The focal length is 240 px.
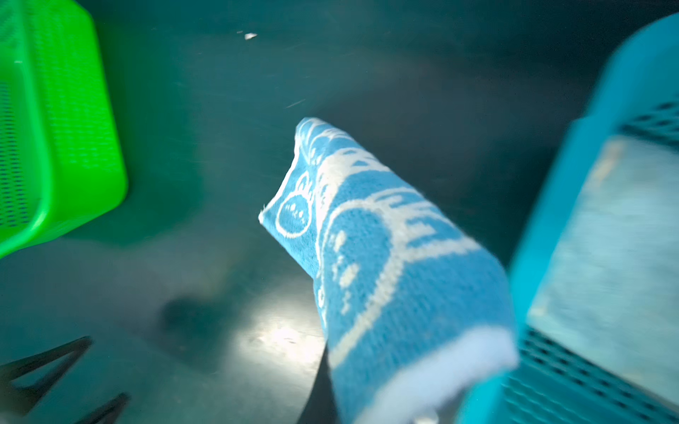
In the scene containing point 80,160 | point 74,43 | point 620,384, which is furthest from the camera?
point 74,43

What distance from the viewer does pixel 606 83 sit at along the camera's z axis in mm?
132

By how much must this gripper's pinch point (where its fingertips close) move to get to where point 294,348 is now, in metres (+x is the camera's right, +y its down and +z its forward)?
(-0.054, 0.111, 0.178)

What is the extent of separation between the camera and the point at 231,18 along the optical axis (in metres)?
0.307

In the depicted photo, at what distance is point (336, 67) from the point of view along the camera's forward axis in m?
0.269

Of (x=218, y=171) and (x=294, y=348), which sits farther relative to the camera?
(x=218, y=171)

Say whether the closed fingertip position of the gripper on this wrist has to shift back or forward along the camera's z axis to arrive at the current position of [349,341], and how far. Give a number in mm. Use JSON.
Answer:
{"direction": "back", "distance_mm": 36}

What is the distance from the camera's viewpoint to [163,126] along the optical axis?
0.332 meters

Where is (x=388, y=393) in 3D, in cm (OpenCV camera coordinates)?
(0.9, 3.5, 4.6)

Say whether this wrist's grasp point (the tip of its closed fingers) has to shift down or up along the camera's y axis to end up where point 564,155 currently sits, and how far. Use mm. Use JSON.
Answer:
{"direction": "up", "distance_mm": 73}

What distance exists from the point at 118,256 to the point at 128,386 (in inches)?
6.72

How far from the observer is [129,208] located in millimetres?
345

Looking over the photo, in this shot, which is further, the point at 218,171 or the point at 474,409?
the point at 218,171

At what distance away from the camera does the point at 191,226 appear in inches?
12.40

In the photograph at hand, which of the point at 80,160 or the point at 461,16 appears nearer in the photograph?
the point at 461,16

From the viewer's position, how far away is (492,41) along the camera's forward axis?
0.749ft

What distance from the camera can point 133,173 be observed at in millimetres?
345

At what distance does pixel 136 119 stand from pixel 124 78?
0.066m

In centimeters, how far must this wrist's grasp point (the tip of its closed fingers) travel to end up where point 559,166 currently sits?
14.7

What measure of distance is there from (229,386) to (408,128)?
1.165ft

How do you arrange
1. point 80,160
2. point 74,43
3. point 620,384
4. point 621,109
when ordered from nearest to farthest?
point 621,109 → point 620,384 → point 80,160 → point 74,43

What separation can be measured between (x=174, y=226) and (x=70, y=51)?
24.0 centimetres

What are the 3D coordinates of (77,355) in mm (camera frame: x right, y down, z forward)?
(-304, 170, 274)

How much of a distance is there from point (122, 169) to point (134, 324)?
20.4cm

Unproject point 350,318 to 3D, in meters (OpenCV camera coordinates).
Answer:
(0.002, 0.029, 0.061)

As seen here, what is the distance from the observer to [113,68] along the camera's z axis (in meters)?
0.360

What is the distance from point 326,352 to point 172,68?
1.346ft
